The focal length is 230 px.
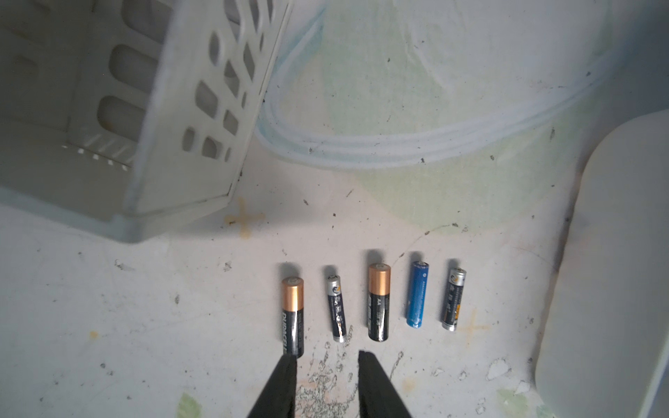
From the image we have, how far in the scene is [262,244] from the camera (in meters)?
0.146

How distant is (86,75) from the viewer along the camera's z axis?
0.374 feet

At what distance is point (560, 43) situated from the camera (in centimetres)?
14.9

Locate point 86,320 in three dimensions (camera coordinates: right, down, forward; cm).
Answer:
(-14.5, 5.7, 14.0)

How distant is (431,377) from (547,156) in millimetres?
175

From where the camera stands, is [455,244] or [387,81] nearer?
[387,81]

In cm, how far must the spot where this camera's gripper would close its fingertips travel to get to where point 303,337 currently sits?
6.4

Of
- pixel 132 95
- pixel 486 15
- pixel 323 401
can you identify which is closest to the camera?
pixel 132 95

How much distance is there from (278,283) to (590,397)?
0.206 meters

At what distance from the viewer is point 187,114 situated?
0.061 m

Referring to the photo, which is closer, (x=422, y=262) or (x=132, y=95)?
(x=132, y=95)

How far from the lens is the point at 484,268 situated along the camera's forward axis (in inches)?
6.80

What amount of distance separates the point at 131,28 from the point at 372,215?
0.155 m

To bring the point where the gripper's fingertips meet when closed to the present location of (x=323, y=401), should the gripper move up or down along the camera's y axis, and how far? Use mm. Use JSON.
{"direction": "down", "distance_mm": 77}

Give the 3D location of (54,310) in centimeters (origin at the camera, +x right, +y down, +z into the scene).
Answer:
(-16.0, 5.0, 13.6)

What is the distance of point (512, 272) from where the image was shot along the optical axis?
6.98 inches

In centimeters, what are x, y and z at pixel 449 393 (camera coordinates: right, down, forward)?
(9.8, 13.3, 19.1)

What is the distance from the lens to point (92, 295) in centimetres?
13.8

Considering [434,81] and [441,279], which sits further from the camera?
[441,279]

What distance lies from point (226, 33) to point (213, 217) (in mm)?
96

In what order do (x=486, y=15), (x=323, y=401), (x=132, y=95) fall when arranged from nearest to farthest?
(x=132, y=95) < (x=486, y=15) < (x=323, y=401)

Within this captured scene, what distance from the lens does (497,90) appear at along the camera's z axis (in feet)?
0.489

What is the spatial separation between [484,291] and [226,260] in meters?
0.186

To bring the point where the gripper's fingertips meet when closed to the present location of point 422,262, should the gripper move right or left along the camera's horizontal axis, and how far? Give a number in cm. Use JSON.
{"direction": "right", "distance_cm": 6.4}

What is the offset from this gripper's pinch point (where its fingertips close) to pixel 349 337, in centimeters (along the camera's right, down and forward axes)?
(1.4, 2.9, 7.2)

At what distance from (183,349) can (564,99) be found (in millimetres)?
295

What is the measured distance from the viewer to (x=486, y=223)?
0.166 m
